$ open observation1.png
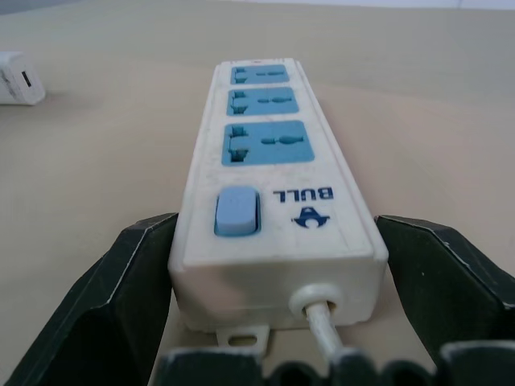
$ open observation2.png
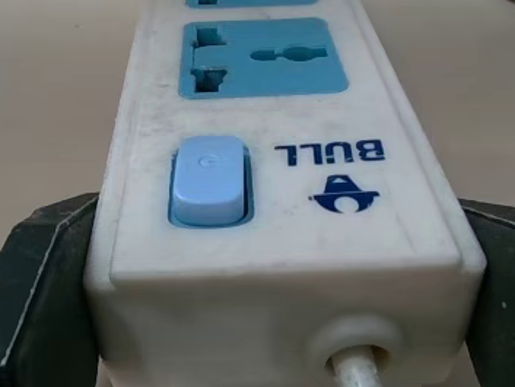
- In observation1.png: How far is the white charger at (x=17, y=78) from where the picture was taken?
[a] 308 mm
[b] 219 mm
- [b]
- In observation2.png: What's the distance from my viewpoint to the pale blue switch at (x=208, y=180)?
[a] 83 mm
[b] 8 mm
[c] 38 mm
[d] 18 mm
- [a]
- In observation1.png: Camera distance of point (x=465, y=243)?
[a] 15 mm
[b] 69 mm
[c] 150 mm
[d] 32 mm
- [b]
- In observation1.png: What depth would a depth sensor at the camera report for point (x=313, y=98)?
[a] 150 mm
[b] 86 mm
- [a]
